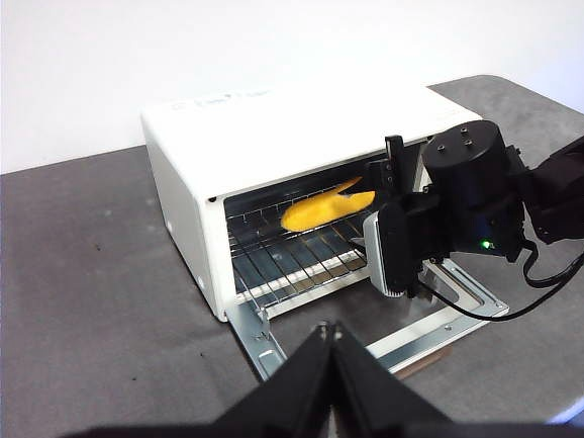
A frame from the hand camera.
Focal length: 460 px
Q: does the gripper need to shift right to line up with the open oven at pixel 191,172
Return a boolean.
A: False
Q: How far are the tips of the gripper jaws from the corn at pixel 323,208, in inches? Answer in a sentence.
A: Measured from the fingertips, the corn at pixel 323,208 is 15.7 inches away.
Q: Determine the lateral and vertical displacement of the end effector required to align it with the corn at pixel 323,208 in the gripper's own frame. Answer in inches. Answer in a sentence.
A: To center the corn at pixel 323,208 on the tool axis, the gripper moves 0.4 inches to the left and 2.9 inches down.
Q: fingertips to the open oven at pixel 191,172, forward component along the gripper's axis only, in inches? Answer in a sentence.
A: The forward offset of the open oven at pixel 191,172 from the gripper's fingertips along the gripper's pointing direction is 12.8 inches.
